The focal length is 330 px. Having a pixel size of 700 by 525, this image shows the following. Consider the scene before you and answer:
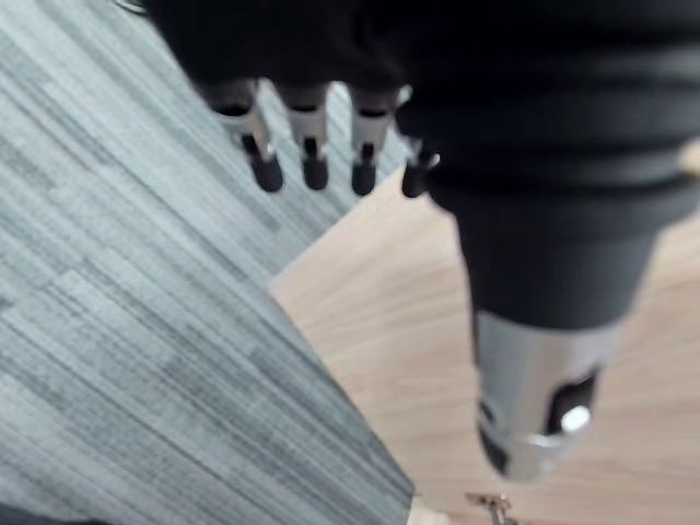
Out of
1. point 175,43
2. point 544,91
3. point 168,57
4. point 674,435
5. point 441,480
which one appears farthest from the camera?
point 168,57

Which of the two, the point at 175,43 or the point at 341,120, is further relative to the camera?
the point at 341,120

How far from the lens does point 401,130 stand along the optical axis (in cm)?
6.0

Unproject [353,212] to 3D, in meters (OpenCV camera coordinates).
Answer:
(-0.004, -0.053, 0.310)

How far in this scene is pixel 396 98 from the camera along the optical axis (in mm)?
93

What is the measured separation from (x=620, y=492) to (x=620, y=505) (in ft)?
0.067

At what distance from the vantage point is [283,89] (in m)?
0.093

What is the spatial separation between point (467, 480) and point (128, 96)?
0.703 meters

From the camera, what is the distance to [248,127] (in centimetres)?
11.3

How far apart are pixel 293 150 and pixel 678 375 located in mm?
658

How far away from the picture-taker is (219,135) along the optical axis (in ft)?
1.870

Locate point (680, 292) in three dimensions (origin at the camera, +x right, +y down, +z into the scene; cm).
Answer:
(20.0, 1.5, 20.1)

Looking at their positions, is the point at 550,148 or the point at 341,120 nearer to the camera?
the point at 550,148

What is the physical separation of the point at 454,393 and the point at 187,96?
1.996 ft

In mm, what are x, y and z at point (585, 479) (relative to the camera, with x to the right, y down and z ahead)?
(215, 199, 306)

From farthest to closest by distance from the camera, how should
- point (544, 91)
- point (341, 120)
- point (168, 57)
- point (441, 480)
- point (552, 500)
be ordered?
point (341, 120) → point (168, 57) → point (441, 480) → point (552, 500) → point (544, 91)

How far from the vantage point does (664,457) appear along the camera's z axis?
0.255m

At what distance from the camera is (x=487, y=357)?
0.065m

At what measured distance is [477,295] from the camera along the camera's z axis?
62mm

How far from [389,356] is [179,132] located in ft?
1.533

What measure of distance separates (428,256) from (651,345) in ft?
0.545

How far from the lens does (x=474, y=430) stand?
355mm

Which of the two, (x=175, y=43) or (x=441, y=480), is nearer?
(x=175, y=43)
